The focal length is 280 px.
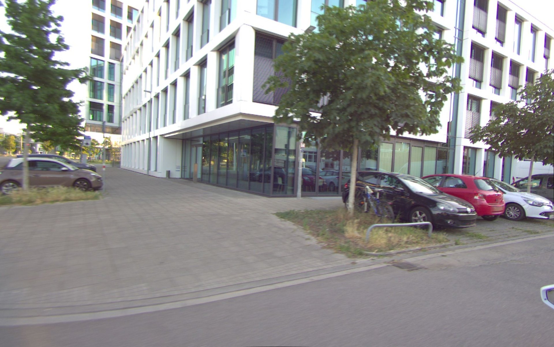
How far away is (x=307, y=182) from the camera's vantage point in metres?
17.4

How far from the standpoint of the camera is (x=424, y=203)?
7.61 metres

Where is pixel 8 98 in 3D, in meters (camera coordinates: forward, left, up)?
(9.15, 8.73, 2.38)

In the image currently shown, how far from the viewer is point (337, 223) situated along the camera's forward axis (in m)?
6.89

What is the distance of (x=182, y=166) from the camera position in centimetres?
2394

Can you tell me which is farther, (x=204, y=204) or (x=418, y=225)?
(x=204, y=204)

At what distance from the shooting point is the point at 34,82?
9.88 meters

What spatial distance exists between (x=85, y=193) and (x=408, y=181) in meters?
11.3

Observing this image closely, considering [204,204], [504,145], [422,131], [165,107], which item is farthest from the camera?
[165,107]

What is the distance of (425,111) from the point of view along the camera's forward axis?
6128 millimetres

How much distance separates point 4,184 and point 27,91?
412 cm

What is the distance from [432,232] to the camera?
666 cm

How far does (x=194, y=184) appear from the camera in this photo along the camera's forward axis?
16333 millimetres

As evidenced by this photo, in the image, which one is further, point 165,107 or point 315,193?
point 165,107

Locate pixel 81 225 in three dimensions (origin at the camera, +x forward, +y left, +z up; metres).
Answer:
(6.32, 4.40, -1.08)

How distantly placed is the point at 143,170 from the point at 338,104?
83.9 ft

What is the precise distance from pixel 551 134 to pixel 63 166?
68.7ft

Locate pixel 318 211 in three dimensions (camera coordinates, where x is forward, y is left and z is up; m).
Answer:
(8.93, -1.24, -1.09)

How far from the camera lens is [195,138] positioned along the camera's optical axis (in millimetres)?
24595

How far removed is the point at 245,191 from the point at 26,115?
8184 mm

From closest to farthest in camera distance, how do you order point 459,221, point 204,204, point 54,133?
1. point 459,221
2. point 204,204
3. point 54,133

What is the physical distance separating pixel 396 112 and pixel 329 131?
148 centimetres

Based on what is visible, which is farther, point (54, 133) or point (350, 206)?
point (54, 133)
